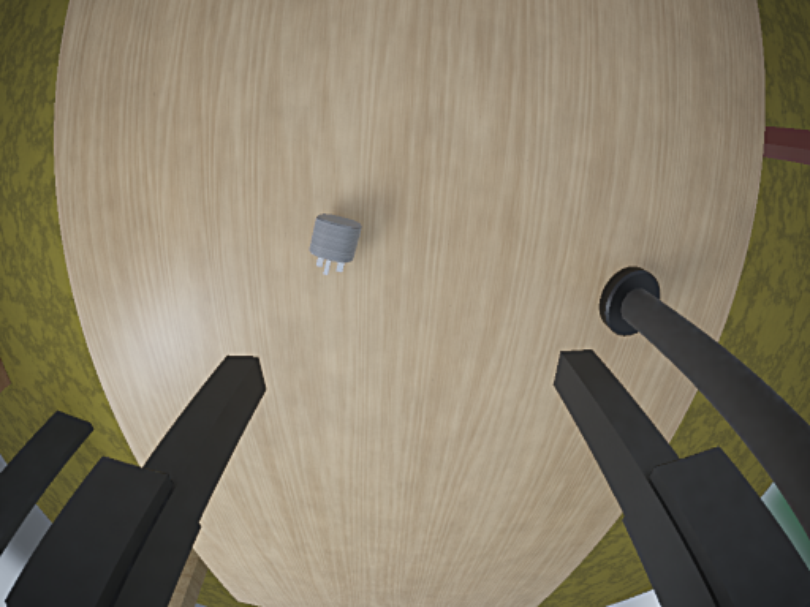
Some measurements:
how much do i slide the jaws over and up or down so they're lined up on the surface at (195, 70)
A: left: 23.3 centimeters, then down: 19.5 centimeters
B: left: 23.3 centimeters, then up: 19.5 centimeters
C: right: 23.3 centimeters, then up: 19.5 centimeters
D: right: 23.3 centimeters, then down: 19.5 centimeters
B
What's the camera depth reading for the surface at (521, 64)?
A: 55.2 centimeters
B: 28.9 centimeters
B
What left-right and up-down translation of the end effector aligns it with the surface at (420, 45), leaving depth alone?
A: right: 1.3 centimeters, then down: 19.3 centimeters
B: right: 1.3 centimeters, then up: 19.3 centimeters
B
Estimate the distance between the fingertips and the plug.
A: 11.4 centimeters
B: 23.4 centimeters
B
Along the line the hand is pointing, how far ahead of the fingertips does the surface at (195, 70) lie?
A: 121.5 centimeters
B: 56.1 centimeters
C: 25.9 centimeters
C
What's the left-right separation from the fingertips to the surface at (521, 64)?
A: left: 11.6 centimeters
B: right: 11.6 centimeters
B
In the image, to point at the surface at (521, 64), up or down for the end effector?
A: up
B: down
A
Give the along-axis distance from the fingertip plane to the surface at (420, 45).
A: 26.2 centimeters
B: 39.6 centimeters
A
